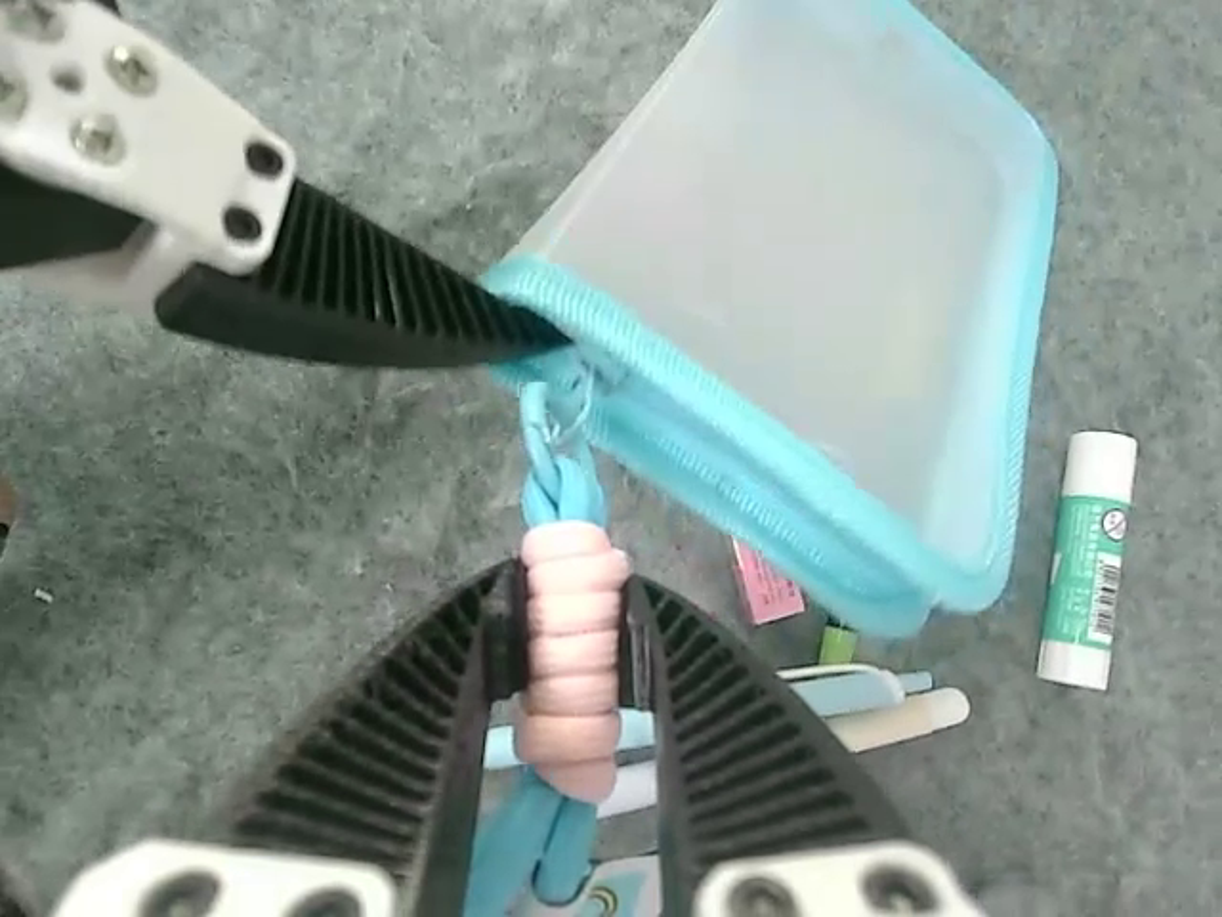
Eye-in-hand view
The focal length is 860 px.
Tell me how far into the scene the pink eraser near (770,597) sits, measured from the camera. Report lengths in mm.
It's roughly 258 mm from the lens.
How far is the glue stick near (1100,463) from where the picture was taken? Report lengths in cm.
I'd say 28.4 cm.
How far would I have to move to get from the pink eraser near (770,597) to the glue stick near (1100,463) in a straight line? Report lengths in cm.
roughly 12.2 cm
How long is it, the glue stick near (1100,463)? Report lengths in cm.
Roughly 8.3 cm.
